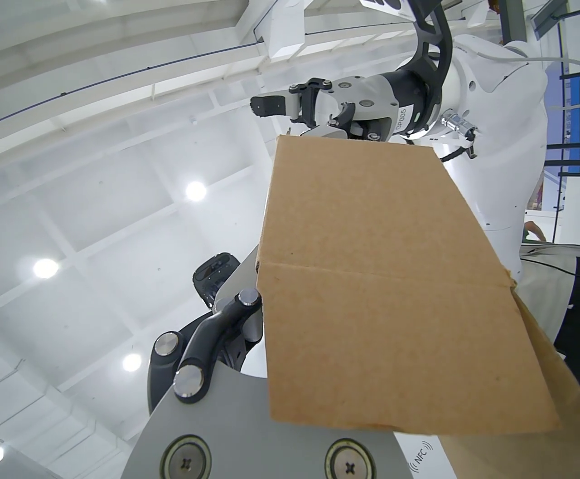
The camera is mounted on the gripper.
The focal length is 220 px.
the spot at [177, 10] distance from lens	2.36 m
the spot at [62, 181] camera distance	2.90 m
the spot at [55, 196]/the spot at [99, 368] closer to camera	The spot at [55, 196]
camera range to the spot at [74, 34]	2.08 m
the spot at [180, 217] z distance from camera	3.46 m
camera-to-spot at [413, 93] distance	0.18 m
